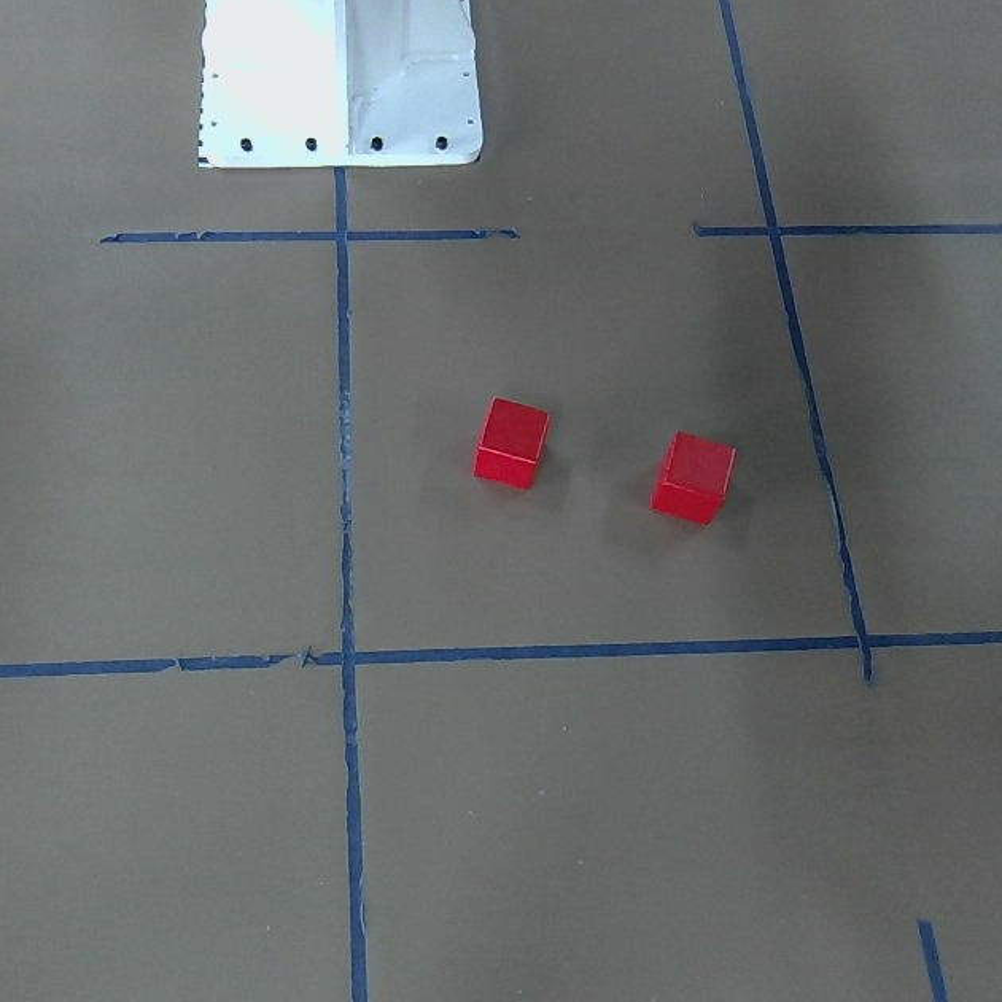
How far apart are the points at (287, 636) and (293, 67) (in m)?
0.555
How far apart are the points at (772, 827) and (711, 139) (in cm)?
65.2
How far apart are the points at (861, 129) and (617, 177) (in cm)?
25.4
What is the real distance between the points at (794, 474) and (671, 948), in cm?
39.6
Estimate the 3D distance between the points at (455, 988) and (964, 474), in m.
0.589
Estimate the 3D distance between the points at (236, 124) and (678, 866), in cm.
75.3
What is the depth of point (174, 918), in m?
0.753
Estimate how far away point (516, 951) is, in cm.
75.4
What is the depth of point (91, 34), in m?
1.083
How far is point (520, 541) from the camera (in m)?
0.881
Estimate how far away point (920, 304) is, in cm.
99.9
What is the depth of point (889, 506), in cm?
91.0
